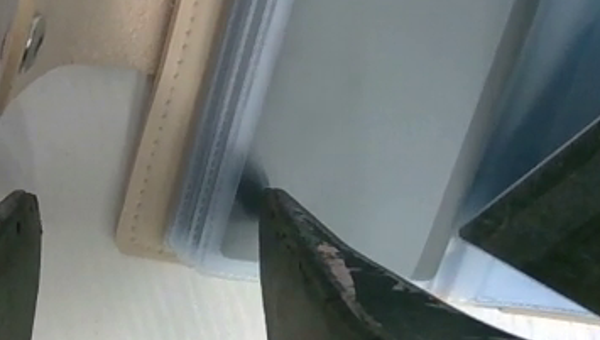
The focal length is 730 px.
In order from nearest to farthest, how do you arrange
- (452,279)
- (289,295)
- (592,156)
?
(289,295)
(592,156)
(452,279)

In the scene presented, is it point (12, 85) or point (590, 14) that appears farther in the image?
point (590, 14)

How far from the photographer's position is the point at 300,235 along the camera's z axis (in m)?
0.117

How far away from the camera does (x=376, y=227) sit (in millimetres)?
168

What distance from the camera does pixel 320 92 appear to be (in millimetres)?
150

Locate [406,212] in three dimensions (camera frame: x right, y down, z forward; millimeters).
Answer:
(22, 9, 169)

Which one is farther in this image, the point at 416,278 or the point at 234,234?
the point at 416,278

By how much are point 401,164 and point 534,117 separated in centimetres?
3.1

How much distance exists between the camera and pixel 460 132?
165 mm

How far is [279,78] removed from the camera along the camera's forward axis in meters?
0.146

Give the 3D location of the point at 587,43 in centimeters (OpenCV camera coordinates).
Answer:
(6.0, -2.8, 16.9)

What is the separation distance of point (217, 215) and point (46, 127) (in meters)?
0.043

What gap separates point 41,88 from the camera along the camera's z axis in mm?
140

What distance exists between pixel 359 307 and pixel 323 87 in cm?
6.8

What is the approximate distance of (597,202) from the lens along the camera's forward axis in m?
0.168

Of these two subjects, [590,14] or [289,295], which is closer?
[289,295]

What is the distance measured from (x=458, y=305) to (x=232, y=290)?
0.056 metres

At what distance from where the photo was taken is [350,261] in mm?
107

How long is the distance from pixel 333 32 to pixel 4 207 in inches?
2.80

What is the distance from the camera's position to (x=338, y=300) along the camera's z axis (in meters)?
0.092

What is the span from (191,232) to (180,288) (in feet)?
0.048

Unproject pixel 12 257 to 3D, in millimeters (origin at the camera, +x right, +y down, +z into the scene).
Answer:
(-45, 14, 111)

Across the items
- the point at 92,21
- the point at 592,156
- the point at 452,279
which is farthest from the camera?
the point at 452,279
